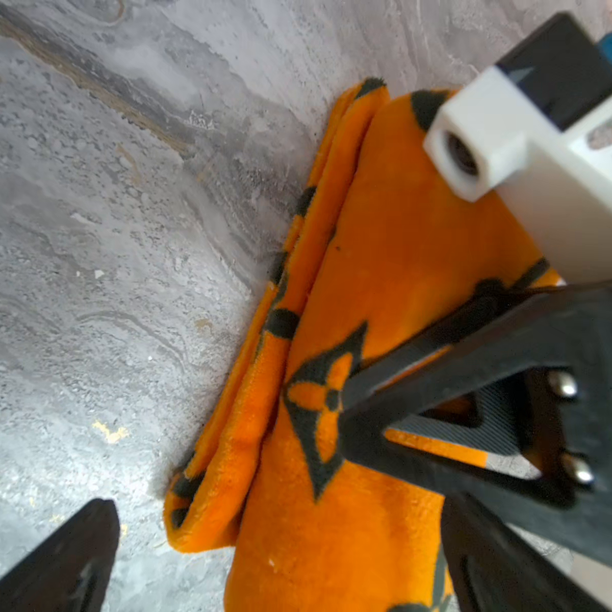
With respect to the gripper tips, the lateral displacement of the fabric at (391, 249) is 44 mm to the right.
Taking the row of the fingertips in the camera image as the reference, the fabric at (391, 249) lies above it.
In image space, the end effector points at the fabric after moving up.
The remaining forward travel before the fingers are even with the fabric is 72 mm.
